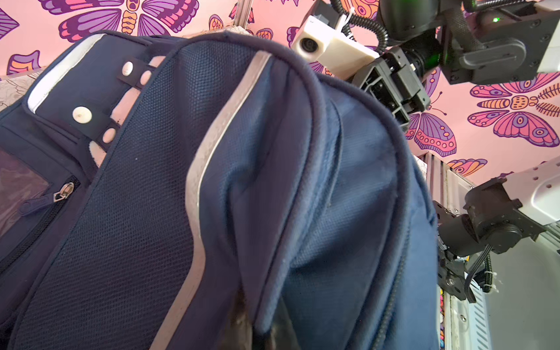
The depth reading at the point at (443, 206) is 58.7 cm.
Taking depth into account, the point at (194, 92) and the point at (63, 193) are 17.5 cm apart.
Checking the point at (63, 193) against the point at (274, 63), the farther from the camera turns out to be the point at (63, 193).
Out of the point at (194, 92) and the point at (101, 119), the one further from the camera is the point at (101, 119).
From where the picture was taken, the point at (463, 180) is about 69.3 cm away.
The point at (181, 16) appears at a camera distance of 54.8 cm.
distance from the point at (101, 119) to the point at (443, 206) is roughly 69.6 cm
